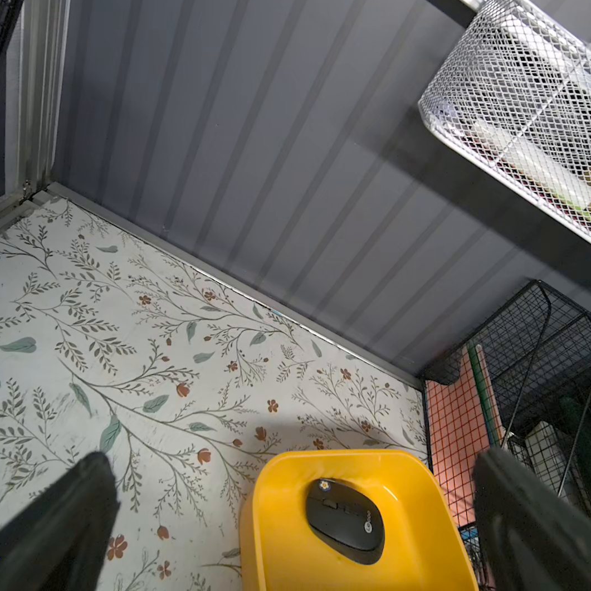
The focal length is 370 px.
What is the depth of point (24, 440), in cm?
34.1
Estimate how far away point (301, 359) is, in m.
0.56
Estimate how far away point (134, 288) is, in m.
0.50
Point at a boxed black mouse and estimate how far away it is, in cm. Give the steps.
Location: (343, 519)
Endpoints: (307, 496), (383, 543)
Size in pixels = √((383 - 307)² + (543 - 496)²) = 89 px
Physical size ≈ 9.1 cm
Depth = focal length × physical size / size in pixels = 370 × 9.1 / 89 = 37.8 cm
